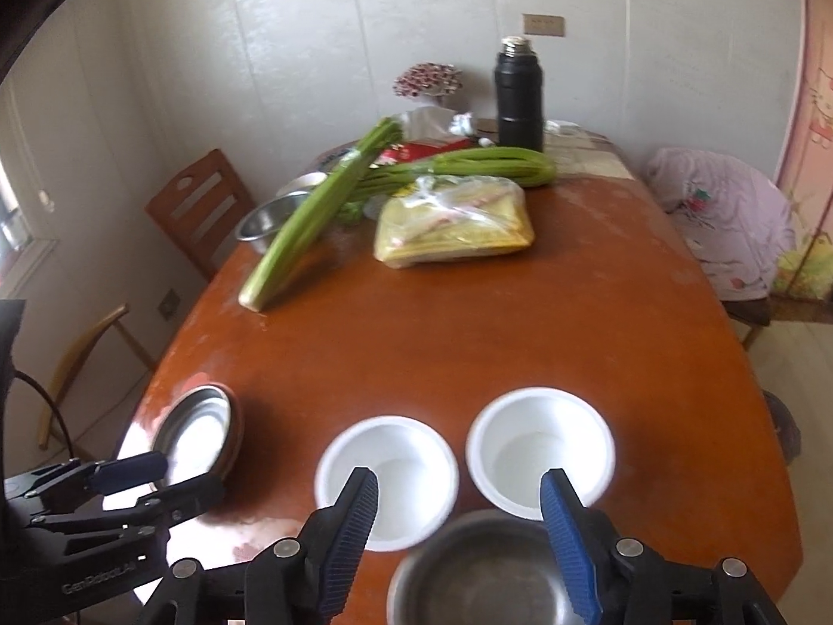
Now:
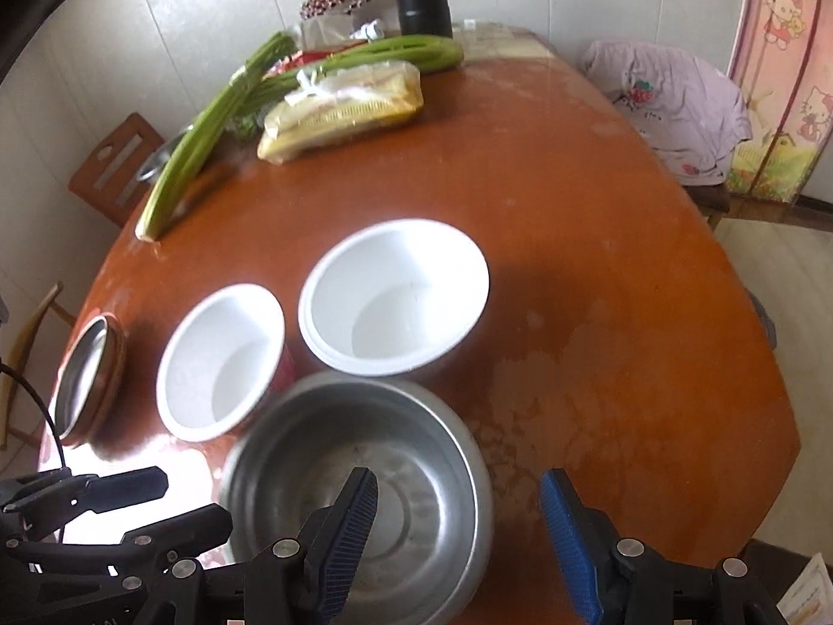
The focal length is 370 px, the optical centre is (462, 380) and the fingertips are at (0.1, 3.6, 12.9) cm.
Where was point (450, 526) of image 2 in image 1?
[566, 618]
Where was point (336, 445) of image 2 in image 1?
[480, 558]
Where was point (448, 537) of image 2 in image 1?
out of view
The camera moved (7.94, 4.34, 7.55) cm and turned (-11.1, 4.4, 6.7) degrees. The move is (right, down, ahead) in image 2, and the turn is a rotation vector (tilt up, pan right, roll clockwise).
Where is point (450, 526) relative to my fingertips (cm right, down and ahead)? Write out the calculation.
Match in image 1: (566, 618)
Lens distortion: too large to triangulate
Depth by eye ≈ 18.1 cm
Right of the camera ≈ -0.6 cm
Down from the camera ≈ 7.6 cm
Offset = (right, down, depth) − fingertips = (-0.6, 7.6, 18.1) − (0.1, 3.6, 12.9) = (-0.7, 4.0, 5.2) cm
Between the fingers? no
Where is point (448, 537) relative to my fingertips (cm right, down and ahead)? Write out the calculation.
Match in image 1: out of view, so can't triangulate
Depth by eye ≈ 18.0 cm
Right of the camera ≈ -0.7 cm
Down from the camera ≈ 8.2 cm
Offset = (right, down, depth) − fingertips = (-0.7, 8.2, 18.0) − (0.1, 3.6, 12.9) = (-0.8, 4.6, 5.1) cm
Between the fingers? no
